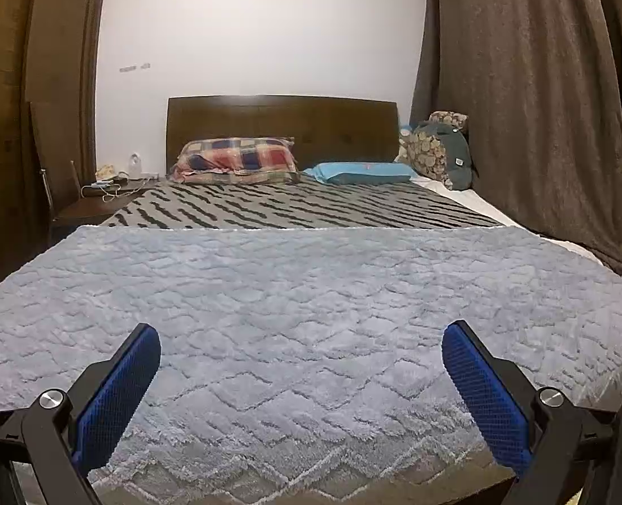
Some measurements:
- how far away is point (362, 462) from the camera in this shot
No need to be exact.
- About 32 centimeters.
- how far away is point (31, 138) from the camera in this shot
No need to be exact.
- About 120 centimeters.
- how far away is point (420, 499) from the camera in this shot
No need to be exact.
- About 34 centimeters.
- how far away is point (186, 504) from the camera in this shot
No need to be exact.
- About 28 centimeters.
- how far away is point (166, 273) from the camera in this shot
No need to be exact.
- About 67 centimeters.
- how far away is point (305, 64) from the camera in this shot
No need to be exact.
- About 200 centimeters.
